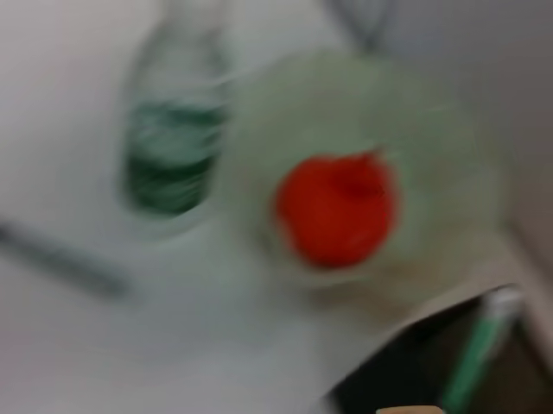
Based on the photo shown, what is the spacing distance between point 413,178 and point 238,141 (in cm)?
15.6

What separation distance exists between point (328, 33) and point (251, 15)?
77 mm

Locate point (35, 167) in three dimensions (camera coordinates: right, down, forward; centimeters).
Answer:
(-17.0, -2.8, 36.4)

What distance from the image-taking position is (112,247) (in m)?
0.347

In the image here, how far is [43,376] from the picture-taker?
0.976 ft

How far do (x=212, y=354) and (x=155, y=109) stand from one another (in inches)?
6.01

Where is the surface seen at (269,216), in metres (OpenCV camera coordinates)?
(-0.010, 0.006, 0.390)

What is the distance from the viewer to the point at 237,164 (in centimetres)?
39.0

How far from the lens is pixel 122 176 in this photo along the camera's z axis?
1.238 ft

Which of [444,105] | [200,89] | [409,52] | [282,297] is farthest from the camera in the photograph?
[409,52]

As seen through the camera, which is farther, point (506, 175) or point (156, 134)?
point (506, 175)

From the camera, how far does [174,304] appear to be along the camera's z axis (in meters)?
0.338

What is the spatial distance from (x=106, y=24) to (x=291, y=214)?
0.240 meters

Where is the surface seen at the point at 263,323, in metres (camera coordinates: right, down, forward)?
(-0.012, 0.077, 0.346)

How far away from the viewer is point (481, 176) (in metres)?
0.413

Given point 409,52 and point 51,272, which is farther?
point 409,52

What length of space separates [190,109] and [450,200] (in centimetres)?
23.8

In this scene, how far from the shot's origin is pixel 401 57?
530 millimetres

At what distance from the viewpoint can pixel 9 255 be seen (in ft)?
1.076

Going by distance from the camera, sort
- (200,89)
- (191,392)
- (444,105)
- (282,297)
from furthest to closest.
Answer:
(444,105)
(282,297)
(191,392)
(200,89)

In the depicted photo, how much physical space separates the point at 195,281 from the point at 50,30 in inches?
9.69

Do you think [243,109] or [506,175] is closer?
[243,109]

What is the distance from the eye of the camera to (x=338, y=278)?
14.07 inches
